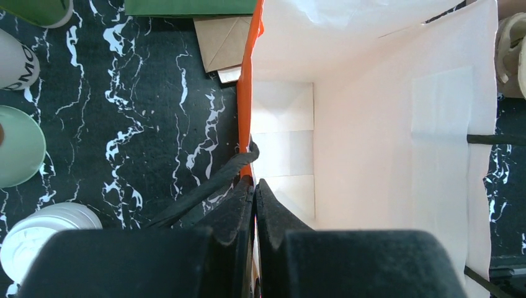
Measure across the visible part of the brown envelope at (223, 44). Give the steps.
Actual span ≈ 6.3 cm
Endpoints: (222, 17), (225, 68)
Span in the image = √((225 - 222)² + (68 - 17)²) = 51 px
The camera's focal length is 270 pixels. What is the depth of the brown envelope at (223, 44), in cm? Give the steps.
Depth = focal length · actual span / span in the image = 270 · 6.3 / 51 = 33.4 cm
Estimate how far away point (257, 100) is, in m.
0.370
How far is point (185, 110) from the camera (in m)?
0.376
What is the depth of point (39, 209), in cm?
35.3
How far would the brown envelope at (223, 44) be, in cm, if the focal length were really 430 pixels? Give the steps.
Depth = focal length · actual span / span in the image = 430 · 6.3 / 51 = 53.1 cm
